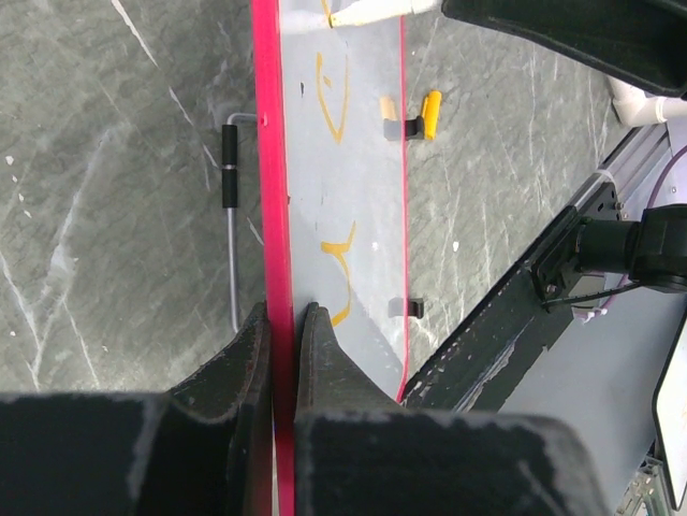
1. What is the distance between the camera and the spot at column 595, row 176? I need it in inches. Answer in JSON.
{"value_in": 24}
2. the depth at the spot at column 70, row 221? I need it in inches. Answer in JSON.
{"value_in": 10}
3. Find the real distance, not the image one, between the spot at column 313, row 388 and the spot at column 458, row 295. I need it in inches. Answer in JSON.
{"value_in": 16}
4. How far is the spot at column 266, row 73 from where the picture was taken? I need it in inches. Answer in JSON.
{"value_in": 5}
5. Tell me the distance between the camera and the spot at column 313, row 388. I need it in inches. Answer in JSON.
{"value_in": 3}
